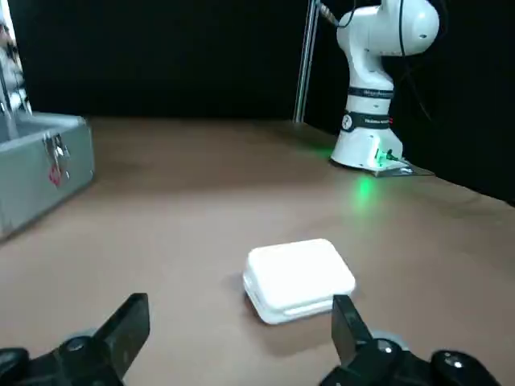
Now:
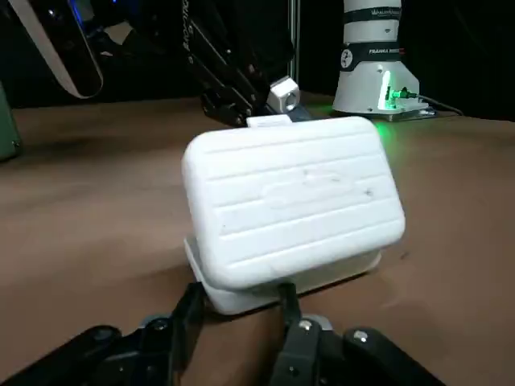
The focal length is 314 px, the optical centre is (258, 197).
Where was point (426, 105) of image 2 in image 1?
[406, 164]
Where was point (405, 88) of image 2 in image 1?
[390, 150]
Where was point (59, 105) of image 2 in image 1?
[93, 117]
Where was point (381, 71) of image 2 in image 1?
[373, 137]
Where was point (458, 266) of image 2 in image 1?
[391, 304]
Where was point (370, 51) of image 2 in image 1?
[365, 121]
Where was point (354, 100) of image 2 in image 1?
[350, 155]
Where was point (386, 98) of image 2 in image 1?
[375, 157]
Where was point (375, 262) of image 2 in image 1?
hidden
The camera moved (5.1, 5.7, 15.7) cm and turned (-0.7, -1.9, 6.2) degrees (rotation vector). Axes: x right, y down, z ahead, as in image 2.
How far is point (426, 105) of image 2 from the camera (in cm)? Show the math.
In image 1: (406, 164)
Lens distortion: small
Corrected for the turn = (406, 164) rotated by (0.7, 1.9, -6.2) degrees = (414, 143)
Shift in y = 143 - 105 = 38 px
Pixels from centre = 143 - 197 = -54 px
Depth = (focal length * move down - pixels from centre * move ahead) / shift = (314 * 5.7 - (-54) * 15.7) / 38 = (1789.8 - (-847.8)) / 38 = 2637.6 / 38 = 69.4 cm
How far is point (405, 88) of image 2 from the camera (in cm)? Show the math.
In image 1: (390, 150)
Lens distortion: small
Corrected for the turn = (390, 150) rotated by (0.7, 1.9, -6.2) degrees = (397, 131)
Shift in y = 131 - 88 = 43 px
Pixels from centre = 131 - 197 = -66 px
Depth = (focal length * move down - pixels from centre * move ahead) / shift = (314 * 5.7 - (-66) * 15.7) / 43 = (1789.8 - (-1036.2)) / 43 = 2826 / 43 = 65.7 cm
